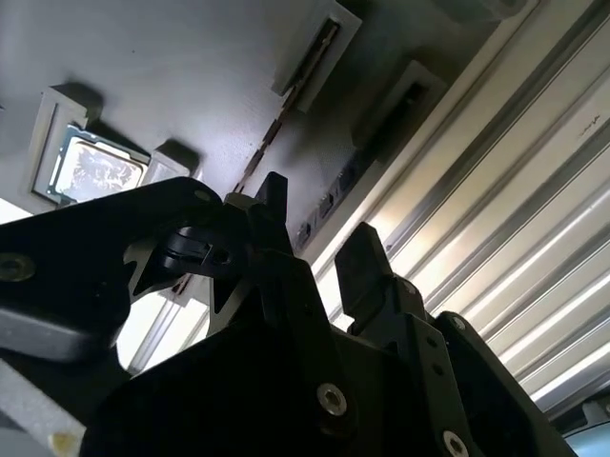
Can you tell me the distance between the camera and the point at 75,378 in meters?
0.061

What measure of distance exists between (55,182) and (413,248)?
0.173m

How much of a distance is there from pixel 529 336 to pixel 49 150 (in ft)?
0.864

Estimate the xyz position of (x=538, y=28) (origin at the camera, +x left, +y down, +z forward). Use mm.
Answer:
(-91, -77, 144)

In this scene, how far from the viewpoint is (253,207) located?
117 mm

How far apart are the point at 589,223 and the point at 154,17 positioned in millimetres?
214

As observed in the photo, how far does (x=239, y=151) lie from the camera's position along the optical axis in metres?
0.167

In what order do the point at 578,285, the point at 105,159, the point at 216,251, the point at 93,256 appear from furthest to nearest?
the point at 578,285 → the point at 105,159 → the point at 216,251 → the point at 93,256

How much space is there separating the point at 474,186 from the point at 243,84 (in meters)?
0.113

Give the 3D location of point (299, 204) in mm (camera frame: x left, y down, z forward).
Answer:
(2, -11, 176)

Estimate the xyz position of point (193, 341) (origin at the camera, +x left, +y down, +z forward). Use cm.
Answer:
(6.8, 7.0, 23.2)

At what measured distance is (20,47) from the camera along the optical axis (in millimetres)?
153

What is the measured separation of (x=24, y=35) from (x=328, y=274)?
0.171m

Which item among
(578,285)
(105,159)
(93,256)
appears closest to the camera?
(93,256)

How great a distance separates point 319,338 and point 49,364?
46mm

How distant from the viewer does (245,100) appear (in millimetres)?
157

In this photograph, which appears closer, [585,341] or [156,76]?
[156,76]

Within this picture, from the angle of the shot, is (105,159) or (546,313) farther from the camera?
(546,313)

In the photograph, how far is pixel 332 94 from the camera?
154 millimetres

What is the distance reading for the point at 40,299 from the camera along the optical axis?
0.201 feet

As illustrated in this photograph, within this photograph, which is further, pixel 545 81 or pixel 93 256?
pixel 545 81

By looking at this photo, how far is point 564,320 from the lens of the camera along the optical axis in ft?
0.676

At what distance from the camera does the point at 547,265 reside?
0.627 feet
